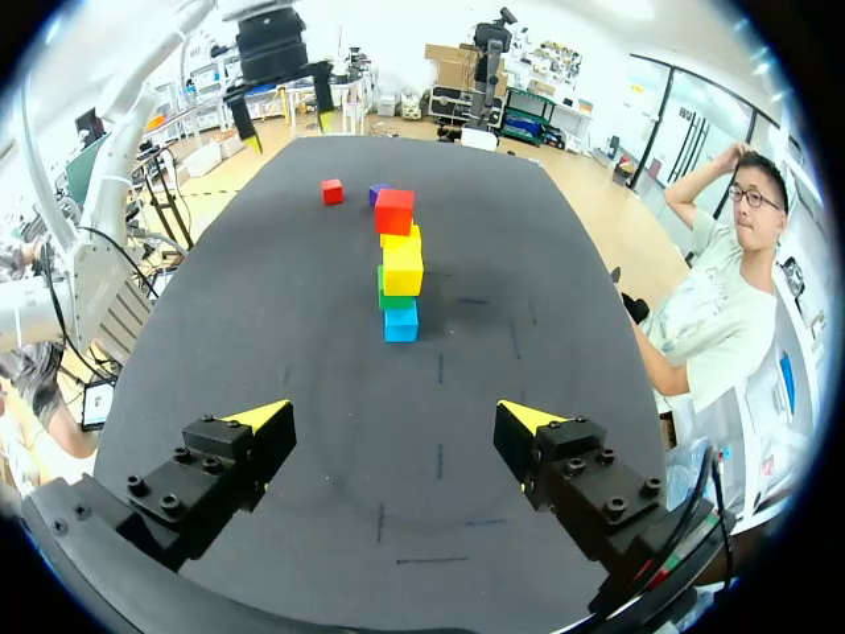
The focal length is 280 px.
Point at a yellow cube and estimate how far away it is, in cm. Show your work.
Location: (403, 260)
Endpoints: (403, 245), (403, 295)
Size in pixels = 295 − 245 = 50 px
Actual size ≈ 4.1 cm
Distance = focal length × actual size ÷ size in pixels = 280 × 4.1 ÷ 50 = 23.0 cm
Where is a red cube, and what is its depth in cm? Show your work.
Location: (394, 205)
Endpoints: (375, 210), (412, 213)
Size in pixels = √((412 − 375)² + (213 − 210)²) = 37 px
Actual size ≈ 3.0 cm
Distance = focal length × actual size ÷ size in pixels = 280 × 3.0 ÷ 37 = 22.7 cm
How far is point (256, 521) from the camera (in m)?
0.155
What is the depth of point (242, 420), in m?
0.074
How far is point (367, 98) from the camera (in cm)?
269.4
